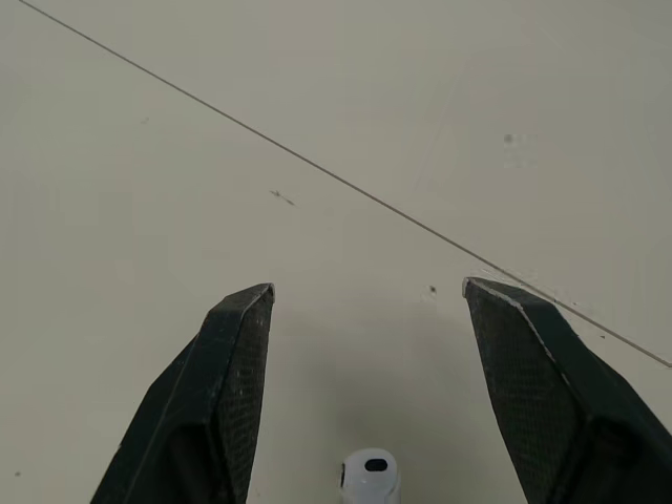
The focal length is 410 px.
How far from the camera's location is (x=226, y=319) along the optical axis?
74mm

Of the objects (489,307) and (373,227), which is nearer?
(489,307)

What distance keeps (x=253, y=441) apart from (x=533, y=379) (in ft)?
0.171

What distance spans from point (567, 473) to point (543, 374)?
0.048ft

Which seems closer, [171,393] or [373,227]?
[171,393]

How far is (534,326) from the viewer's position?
0.229ft

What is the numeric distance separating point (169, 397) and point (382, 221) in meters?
0.120

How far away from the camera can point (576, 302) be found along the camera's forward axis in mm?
144

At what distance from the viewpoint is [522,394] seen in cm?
7.2

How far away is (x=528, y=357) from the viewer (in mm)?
70

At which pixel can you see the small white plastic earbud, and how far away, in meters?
(370, 479), 0.102 meters

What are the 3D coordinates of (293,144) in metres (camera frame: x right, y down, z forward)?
(-0.020, -0.051, 0.186)

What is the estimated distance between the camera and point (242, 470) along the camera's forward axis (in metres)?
0.070

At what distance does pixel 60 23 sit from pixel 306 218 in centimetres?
21.3

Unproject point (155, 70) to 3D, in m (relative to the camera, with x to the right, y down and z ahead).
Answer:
(-0.098, -0.100, 0.219)

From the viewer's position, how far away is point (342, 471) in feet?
0.339

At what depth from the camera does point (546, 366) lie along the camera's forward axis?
0.213 feet

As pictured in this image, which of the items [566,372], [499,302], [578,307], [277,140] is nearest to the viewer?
[566,372]
